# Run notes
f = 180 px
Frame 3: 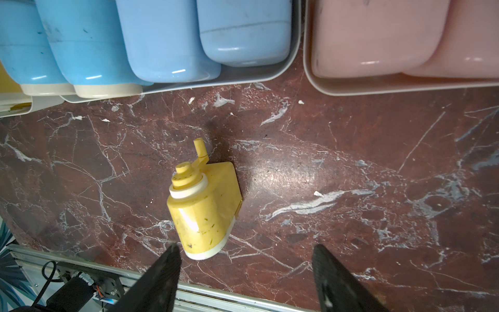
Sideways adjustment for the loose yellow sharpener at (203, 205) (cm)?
Left 3.8 centimetres
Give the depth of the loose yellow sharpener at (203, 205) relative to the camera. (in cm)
15.4 centimetres
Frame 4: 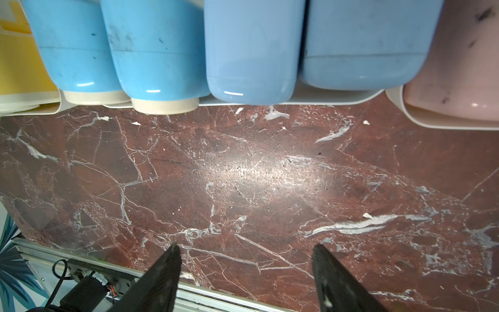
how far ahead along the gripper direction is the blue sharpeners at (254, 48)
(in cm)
4.2 centimetres
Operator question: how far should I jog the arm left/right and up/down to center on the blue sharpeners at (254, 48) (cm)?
Right 0.4 centimetres / up 9.2 centimetres
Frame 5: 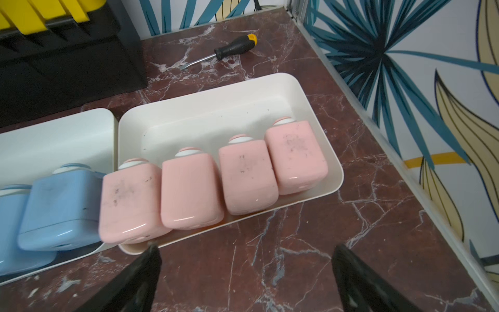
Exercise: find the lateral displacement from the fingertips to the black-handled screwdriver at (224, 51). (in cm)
Left 4.5 centimetres
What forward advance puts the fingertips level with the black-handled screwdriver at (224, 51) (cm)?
32.7 centimetres
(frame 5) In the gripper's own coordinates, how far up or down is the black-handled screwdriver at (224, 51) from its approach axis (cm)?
Up 10.1 centimetres
